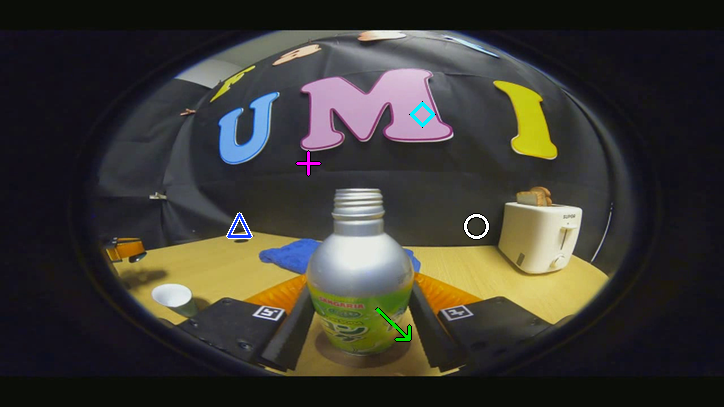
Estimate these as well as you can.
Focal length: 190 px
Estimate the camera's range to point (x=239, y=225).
roughly 56.4 cm
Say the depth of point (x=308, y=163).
roughly 46.4 cm
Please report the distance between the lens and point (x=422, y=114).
roughly 35.6 cm
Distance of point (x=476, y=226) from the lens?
roughly 40.9 cm
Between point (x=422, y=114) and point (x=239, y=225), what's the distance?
roughly 71.8 cm
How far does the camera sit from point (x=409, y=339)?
roughly 15.2 cm
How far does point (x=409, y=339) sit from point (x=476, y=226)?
roughly 37.6 cm
